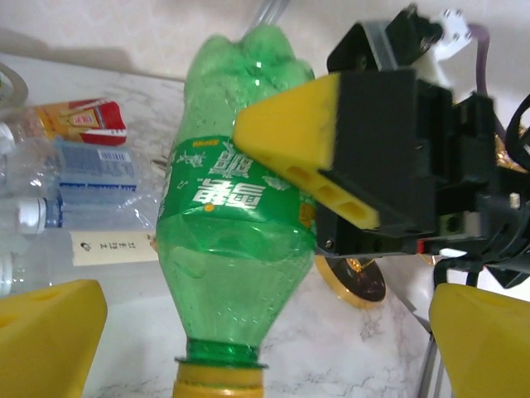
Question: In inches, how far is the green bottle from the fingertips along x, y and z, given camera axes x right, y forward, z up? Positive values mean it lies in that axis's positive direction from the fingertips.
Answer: (-0.4, 0.4, 0.8)

